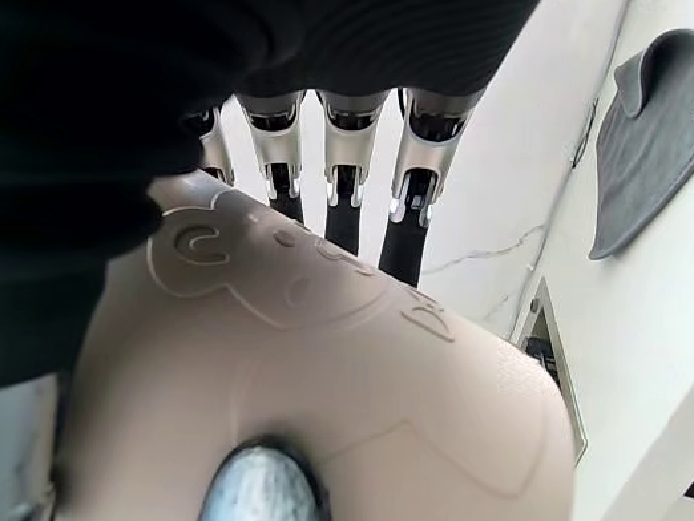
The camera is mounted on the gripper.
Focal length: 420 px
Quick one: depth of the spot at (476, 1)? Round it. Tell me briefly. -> Along the camera's viewing axis, the spot at (476, 1) is 7 cm out.
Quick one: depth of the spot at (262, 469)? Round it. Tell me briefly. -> Along the camera's viewing axis, the spot at (262, 469) is 6 cm out.
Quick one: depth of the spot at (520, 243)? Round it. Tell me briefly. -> Along the camera's viewing axis, the spot at (520, 243) is 85 cm out.
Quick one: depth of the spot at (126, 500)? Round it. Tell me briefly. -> Along the camera's viewing axis, the spot at (126, 500) is 6 cm out.
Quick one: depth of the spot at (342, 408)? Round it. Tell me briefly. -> Along the camera's viewing axis, the spot at (342, 408) is 8 cm out.
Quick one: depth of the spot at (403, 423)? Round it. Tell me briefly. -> Along the camera's viewing axis, the spot at (403, 423) is 8 cm out.
